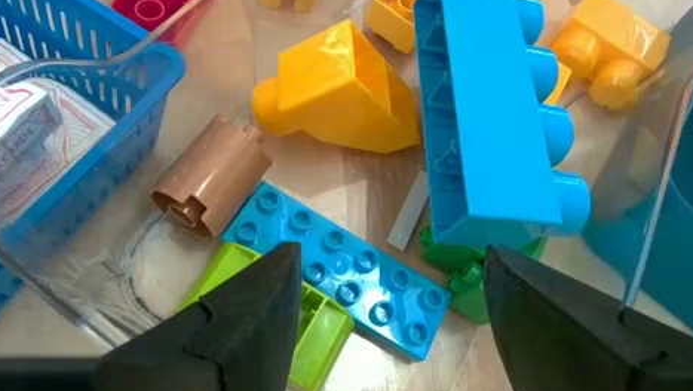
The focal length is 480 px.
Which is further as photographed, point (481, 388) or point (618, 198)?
point (618, 198)

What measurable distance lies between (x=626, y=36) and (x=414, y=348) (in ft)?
0.748

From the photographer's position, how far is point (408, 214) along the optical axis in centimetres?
23.5

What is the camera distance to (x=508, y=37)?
206 mm

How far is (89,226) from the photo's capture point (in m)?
0.196

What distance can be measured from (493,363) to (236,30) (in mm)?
210

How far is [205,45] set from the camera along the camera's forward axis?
0.814ft

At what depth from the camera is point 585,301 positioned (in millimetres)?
76

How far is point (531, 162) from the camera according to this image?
0.590 ft

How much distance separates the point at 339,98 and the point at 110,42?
91 millimetres

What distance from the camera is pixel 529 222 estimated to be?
171 mm

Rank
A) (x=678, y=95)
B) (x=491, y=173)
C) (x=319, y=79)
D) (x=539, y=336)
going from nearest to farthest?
(x=539, y=336)
(x=491, y=173)
(x=319, y=79)
(x=678, y=95)

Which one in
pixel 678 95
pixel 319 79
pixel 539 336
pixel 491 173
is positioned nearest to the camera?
pixel 539 336

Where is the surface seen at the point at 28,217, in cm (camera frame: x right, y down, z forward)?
(-9.4, 0.7, 14.2)

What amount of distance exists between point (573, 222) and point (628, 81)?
0.143 m

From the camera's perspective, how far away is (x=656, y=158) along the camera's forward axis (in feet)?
0.713

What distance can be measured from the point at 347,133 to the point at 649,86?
0.189 m

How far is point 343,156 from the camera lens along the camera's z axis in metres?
0.241

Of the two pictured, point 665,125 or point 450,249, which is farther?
point 665,125

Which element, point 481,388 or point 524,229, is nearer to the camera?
point 524,229

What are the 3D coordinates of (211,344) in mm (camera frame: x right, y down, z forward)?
(-17, 19, 62)

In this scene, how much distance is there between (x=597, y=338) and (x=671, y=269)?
198 mm

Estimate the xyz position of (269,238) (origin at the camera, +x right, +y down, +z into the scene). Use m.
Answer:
(-0.032, 0.018, 0.200)
